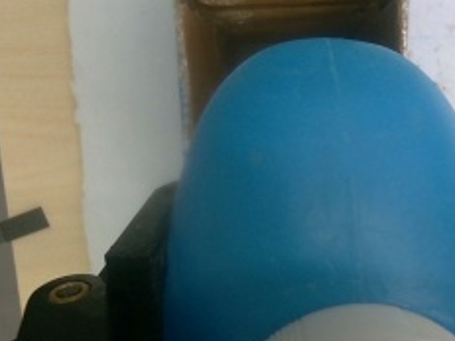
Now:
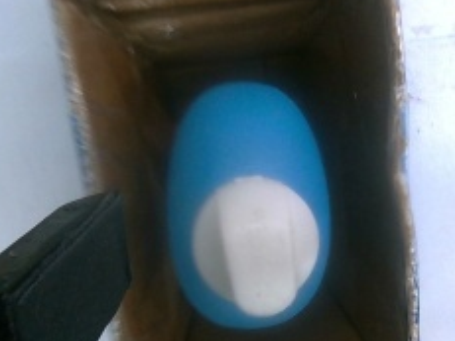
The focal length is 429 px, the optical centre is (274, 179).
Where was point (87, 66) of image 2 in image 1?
[191, 46]
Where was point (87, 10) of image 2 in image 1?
[193, 7]
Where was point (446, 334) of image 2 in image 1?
hidden
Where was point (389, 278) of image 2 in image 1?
moved
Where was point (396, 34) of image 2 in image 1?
[403, 44]
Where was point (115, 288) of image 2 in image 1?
on the gripper
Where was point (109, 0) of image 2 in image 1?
out of view
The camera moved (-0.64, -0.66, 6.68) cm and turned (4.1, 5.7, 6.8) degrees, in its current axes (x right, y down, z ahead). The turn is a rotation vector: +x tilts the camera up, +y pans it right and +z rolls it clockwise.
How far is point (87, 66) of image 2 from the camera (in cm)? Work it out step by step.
Match in image 1: (191, 46)
Lens distortion: small
Corrected for the turn = (191, 46) rotated by (-4.1, -5.7, -6.8) degrees = (134, 89)
Shift in x = 134 - 87 = 47 px
Pixels from centre = 134 - 274 = -140 px
Depth = (focal length · move right - pixels from centre · move ahead) / shift = (429 · (-0.64) - (-140) · 6.68) / 47 = (-274.56 - (-935.2)) / 47 = 660.64 / 47 = 14.1 cm
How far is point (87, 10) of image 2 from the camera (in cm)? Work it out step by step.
Match in image 1: (193, 7)
Lens distortion: small
Corrected for the turn = (193, 7) rotated by (-4.1, -5.7, -6.8) degrees = (132, 51)
Shift in x = 132 - 87 = 45 px
Pixels from centre = 132 - 274 = -142 px
Depth = (focal length · move right - pixels from centre · move ahead) / shift = (429 · (-0.64) - (-142) · 6.68) / 45 = (-274.56 - (-948.56)) / 45 = 674 / 45 = 15.0 cm
